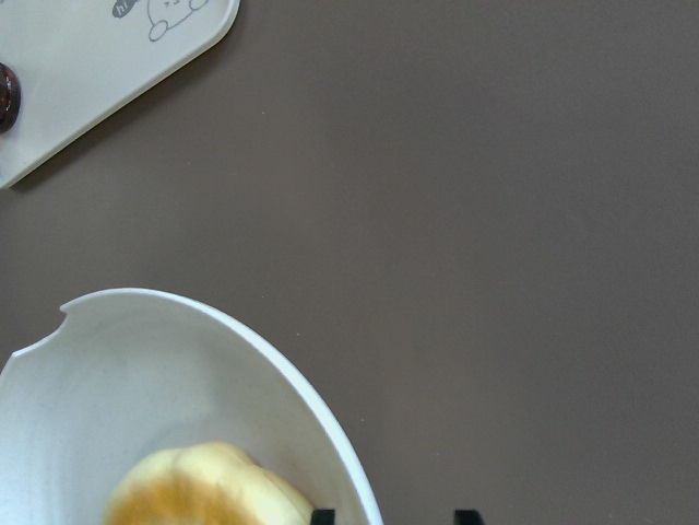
depth of the surface at (119, 385)
Options: 204 mm | 96 mm
204 mm
If I'm looking through this camera, how far away is the surface at (658, 209)?
Options: 226 mm | 499 mm | 152 mm | 336 mm
226 mm
Using depth, how far is the surface at (481, 43) from the surface at (450, 293)?
Options: 85 mm | 131 mm | 201 mm
131 mm
What's the distance from my viewpoint to the surface at (140, 497)?
Options: 120 mm | 180 mm | 80 mm | 269 mm
180 mm
